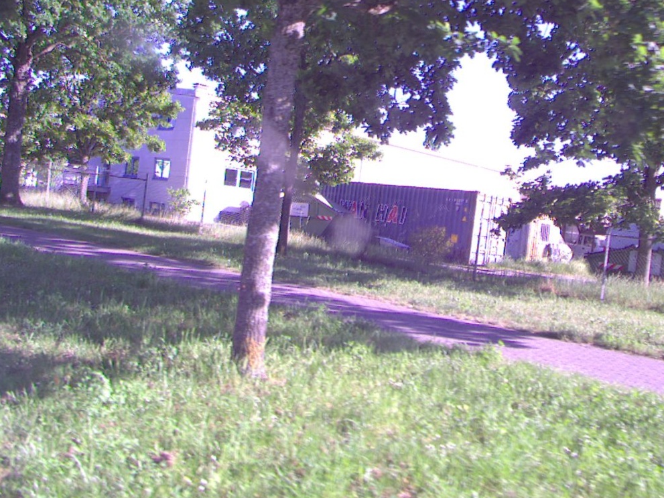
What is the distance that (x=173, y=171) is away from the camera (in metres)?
38.0

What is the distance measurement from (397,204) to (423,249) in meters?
10.1

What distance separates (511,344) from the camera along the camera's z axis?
25.6 ft

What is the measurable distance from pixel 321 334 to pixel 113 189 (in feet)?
131

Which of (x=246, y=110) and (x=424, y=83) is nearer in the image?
(x=424, y=83)

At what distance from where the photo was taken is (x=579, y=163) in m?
6.82

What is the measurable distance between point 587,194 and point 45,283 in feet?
37.4

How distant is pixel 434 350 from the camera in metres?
6.52

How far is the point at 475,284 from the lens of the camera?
15.0 m

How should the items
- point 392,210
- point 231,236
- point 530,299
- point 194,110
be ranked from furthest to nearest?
point 194,110, point 392,210, point 231,236, point 530,299

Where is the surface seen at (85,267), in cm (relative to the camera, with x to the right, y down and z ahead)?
(-367, 27, 1067)

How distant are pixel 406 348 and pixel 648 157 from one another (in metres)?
3.19

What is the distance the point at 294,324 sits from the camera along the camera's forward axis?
7.28 meters

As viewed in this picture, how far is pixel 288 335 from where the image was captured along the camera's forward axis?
7019 mm

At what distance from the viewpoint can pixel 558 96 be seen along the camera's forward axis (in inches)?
266

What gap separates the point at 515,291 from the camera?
13757 mm

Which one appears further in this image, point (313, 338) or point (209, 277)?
point (209, 277)

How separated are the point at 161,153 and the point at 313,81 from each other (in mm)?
32602

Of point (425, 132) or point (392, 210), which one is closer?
point (425, 132)

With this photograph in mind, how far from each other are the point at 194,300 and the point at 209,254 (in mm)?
6471

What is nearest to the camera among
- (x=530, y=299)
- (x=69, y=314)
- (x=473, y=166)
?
(x=69, y=314)

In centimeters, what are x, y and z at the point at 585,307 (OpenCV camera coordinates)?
(482, 108, 1207)

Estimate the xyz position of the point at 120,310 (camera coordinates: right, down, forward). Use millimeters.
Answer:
(-2288, 655, 7735)
